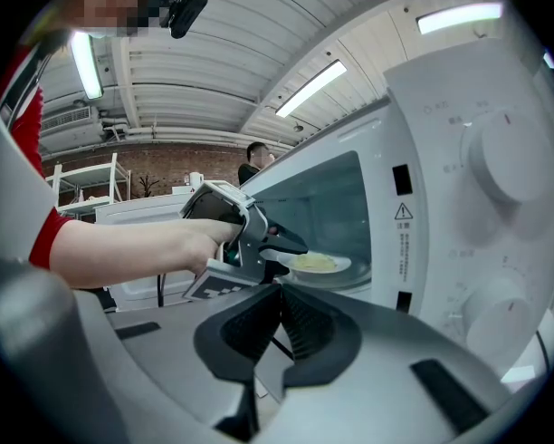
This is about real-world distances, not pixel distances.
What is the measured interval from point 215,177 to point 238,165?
497 millimetres

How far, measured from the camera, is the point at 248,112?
69.23 inches

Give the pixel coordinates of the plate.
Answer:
(319, 263)

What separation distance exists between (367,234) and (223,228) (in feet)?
1.13

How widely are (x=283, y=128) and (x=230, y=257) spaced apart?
2.96 metres

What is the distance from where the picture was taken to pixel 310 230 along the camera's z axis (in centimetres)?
44.2

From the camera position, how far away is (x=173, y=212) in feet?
0.76

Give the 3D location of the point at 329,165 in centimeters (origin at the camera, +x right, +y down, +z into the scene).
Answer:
(4.8, -5.3, 11.6)

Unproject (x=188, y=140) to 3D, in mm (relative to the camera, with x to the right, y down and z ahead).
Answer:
(-1415, -1275, 1757)

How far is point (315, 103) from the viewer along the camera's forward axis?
69.09 inches

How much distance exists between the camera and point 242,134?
2.08 meters

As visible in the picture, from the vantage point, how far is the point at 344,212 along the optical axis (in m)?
0.36

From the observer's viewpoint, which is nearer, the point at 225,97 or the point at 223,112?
the point at 225,97

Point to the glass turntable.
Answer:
[353,275]

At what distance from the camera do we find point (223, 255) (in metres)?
0.12

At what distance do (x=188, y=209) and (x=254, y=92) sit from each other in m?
2.19

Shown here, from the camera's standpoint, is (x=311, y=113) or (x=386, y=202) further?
(x=311, y=113)

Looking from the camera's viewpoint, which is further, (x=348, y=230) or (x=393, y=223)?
(x=348, y=230)

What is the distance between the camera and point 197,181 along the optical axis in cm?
157.0
